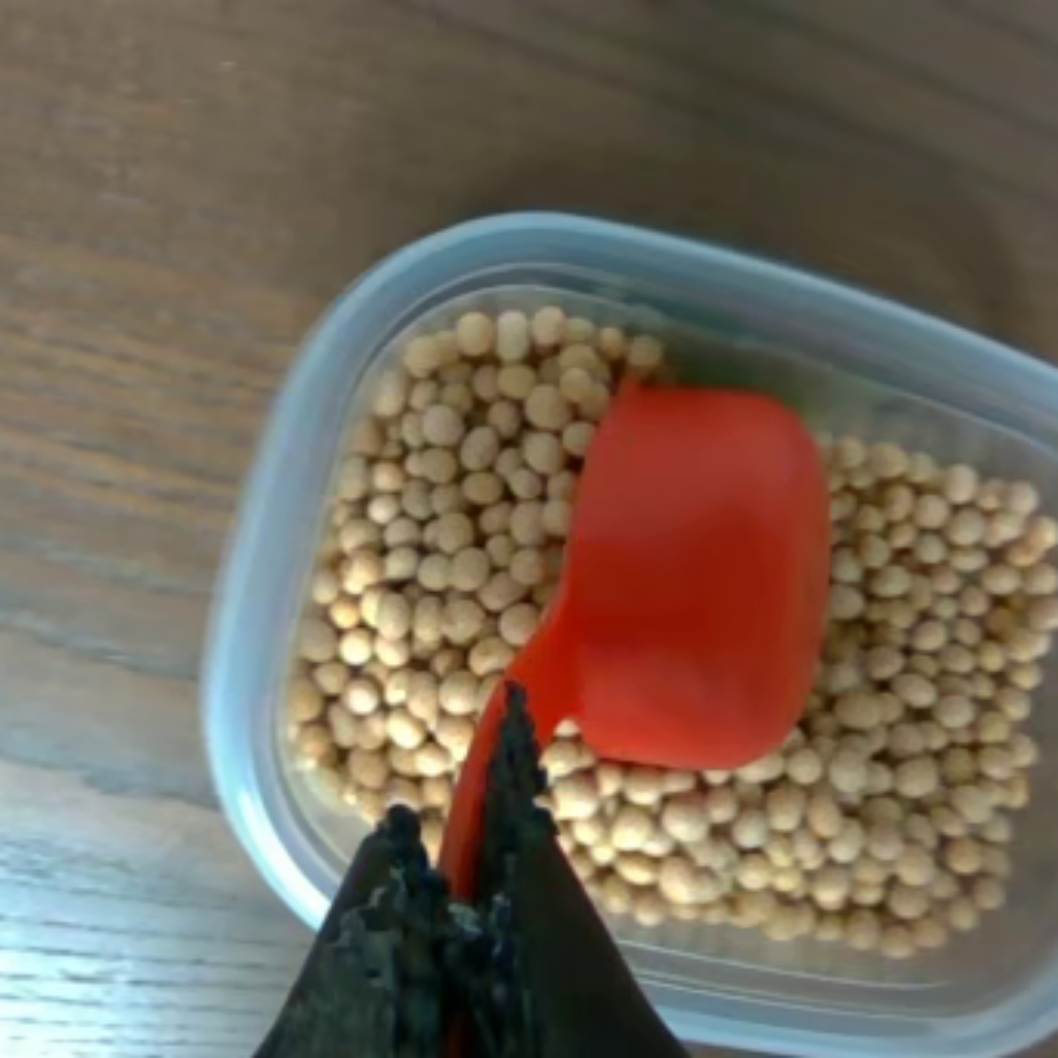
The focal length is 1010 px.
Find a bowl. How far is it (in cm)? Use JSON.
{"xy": [886, 375], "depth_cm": 16.5}
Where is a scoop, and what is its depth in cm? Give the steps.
Pixel: (672, 651)
Endpoints: (645, 762), (713, 391)
Span in the image = sqrt((713 - 645)**2 + (762 - 391)**2) = 377 px
True span ~ 5.8 cm
Depth = focal length * true span / span in the image = 1010 * 5.8 / 377 = 15.5 cm
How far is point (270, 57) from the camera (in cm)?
20.9
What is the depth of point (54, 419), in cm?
20.4
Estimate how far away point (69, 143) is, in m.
0.203
